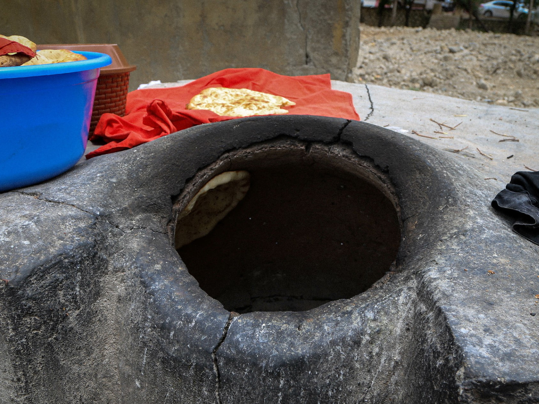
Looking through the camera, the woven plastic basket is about 1.33 m away.
